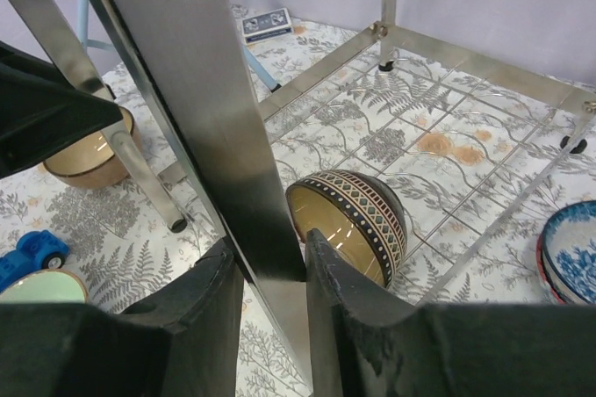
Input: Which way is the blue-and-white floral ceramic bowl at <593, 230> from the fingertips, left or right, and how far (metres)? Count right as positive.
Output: +0.270
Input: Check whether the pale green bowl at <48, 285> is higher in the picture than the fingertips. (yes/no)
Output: no
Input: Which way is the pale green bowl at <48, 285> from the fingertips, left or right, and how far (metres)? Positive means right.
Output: -0.230
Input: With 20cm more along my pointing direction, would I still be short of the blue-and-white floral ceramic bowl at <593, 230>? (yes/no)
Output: no
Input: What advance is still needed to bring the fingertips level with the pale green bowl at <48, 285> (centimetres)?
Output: 9.0
